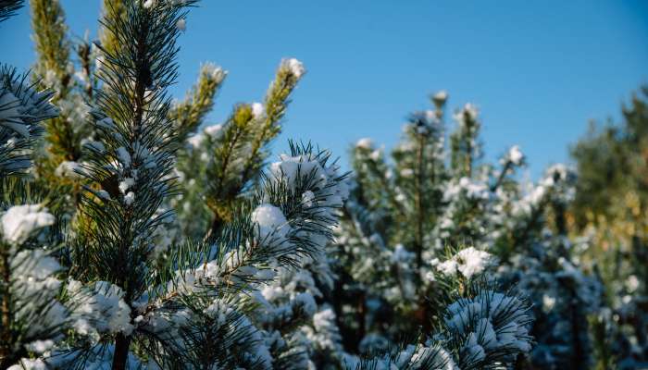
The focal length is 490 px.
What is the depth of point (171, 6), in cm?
81.2
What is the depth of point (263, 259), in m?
0.727
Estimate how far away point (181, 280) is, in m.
0.729
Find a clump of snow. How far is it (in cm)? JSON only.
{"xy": [99, 309], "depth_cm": 62.1}
